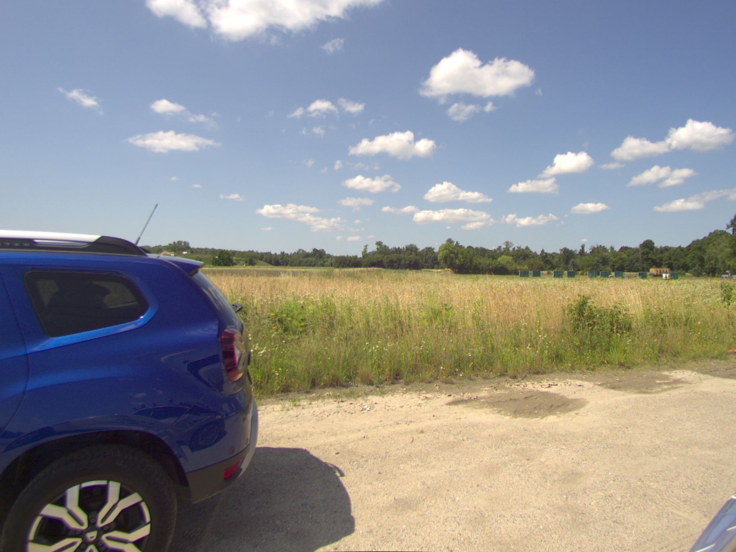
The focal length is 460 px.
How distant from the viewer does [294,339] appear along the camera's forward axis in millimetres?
7300

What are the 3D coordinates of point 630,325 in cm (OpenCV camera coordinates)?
(534, 96, 915)

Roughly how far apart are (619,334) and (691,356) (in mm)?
1280

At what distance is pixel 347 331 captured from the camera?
776 cm

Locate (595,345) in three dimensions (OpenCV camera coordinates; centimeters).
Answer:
(410, 119, 813)

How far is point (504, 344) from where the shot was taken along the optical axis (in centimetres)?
781

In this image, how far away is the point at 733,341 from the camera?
29.0 ft

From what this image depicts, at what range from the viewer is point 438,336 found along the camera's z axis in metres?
7.34

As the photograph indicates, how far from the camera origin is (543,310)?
7940 millimetres

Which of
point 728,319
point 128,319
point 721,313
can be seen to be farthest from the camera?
point 721,313

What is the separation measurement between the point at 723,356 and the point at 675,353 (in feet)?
3.55

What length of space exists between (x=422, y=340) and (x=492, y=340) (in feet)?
3.92

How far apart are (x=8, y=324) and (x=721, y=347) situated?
10461mm

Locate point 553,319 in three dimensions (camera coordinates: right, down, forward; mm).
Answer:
(3374, 751, 8207)

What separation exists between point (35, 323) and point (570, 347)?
24.9 ft

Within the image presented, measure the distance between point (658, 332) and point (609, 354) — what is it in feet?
5.81

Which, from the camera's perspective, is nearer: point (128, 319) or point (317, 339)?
point (128, 319)

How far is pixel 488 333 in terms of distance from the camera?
25.8 ft

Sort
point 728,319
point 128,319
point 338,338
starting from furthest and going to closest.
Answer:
point 728,319 > point 338,338 > point 128,319

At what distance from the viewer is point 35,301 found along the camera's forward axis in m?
2.24

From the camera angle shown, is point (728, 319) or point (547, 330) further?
point (728, 319)

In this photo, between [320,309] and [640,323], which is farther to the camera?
[640,323]

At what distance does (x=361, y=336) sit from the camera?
7306mm
